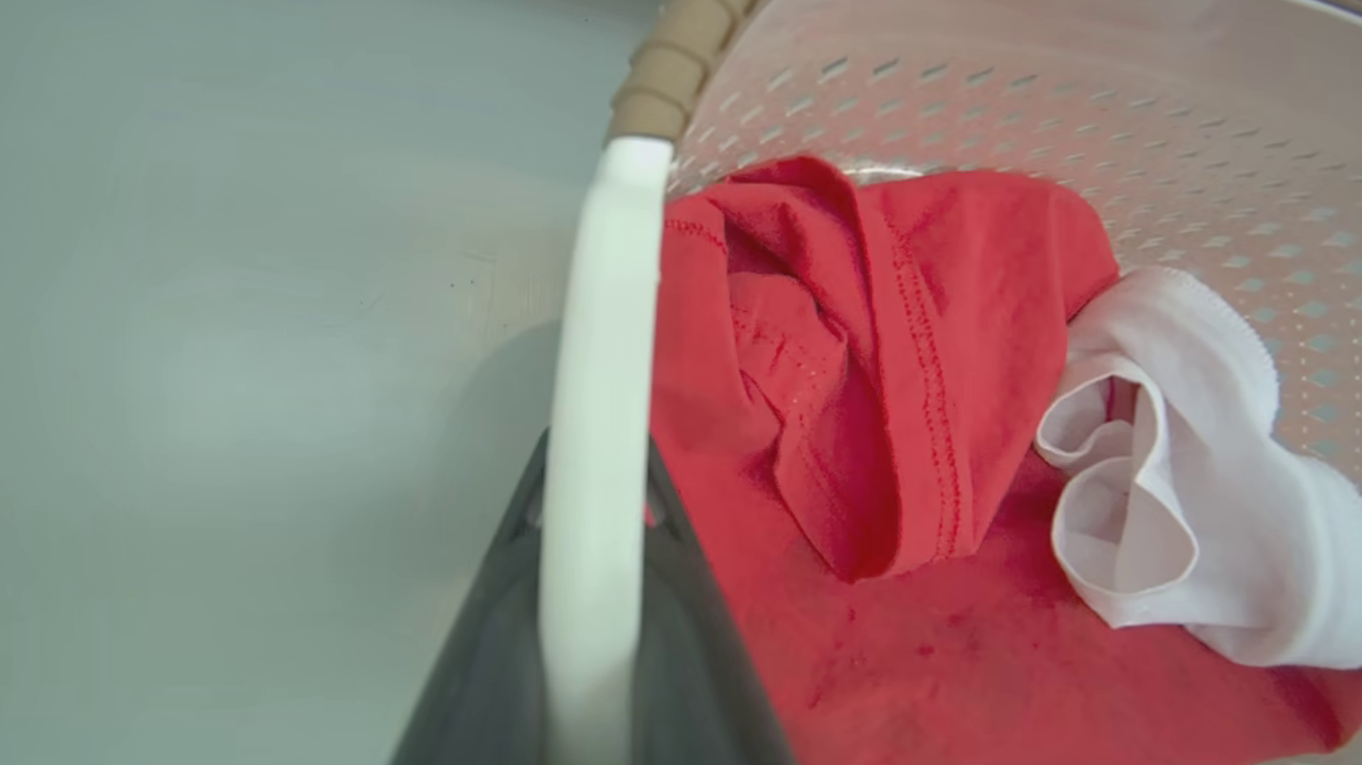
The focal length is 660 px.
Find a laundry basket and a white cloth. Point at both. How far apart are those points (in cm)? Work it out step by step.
Laundry basket: pixel (1159, 89), depth ≈ 14.7 cm
White cloth: pixel (1219, 539), depth ≈ 16.7 cm
Gap across the image ≈ 11.3 cm
Depth gap = 16.7 - 14.7 = 2.0 cm
Distance = √(gap across the image² + depth gap²) = √(11.3² + 2.0²) = 11.5 cm
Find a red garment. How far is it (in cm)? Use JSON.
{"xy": [867, 307], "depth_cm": 16.8}
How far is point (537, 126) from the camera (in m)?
0.229
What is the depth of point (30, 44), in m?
0.196
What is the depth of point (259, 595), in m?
0.214
